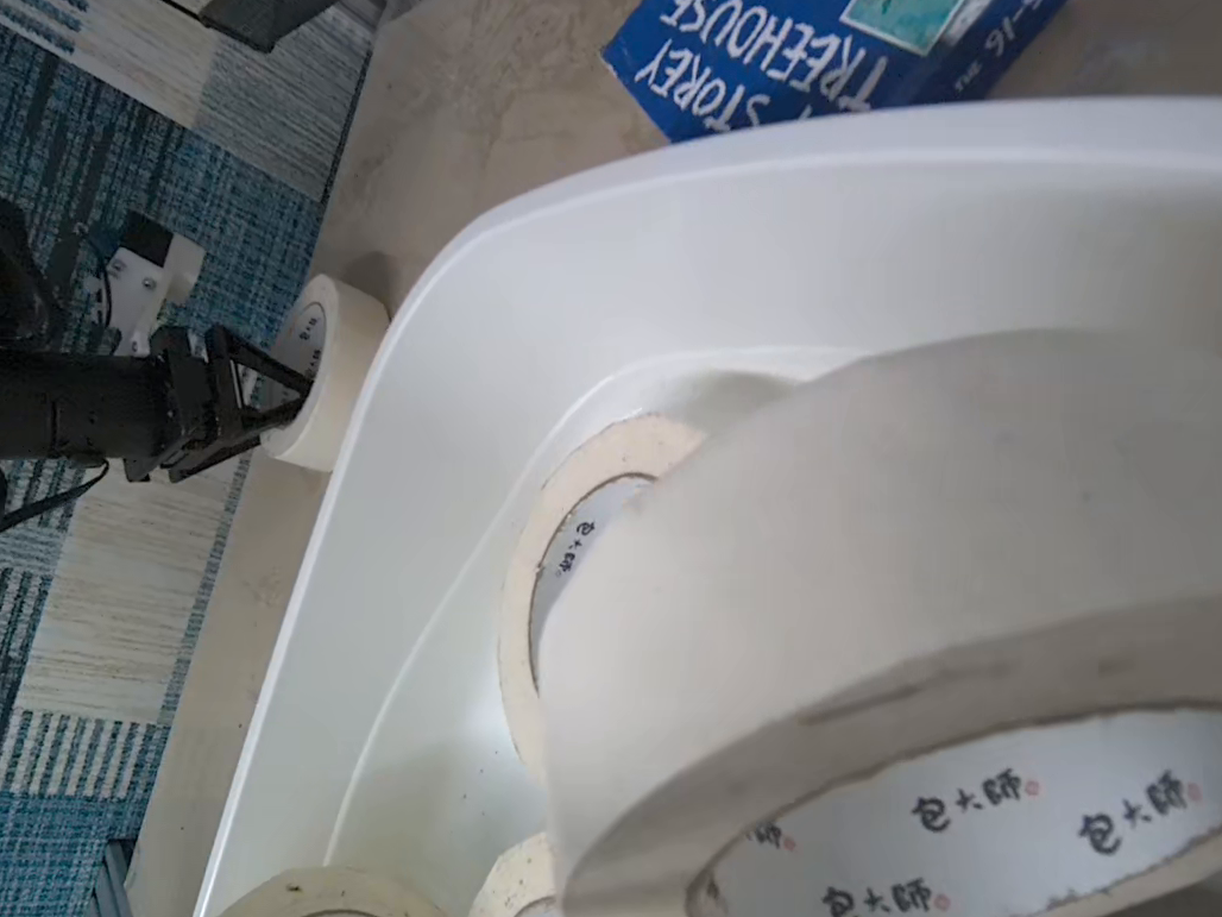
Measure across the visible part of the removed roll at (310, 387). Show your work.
True size ≈ 10.9 cm
Edges: (283, 461), (348, 287)
Apparent size = √((348 - 283)² + (461 - 287)²) = 186 px
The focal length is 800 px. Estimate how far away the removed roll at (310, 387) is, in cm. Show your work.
Distance = focal length × true size / apparent size = 800 × 10.9 / 186 = 46.9 cm
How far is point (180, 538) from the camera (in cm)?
70.5
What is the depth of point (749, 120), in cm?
27.0
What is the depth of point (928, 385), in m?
0.087
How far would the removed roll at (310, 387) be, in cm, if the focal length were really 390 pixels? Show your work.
Distance = focal length × true size / apparent size = 390 × 10.9 / 186 = 22.9 cm
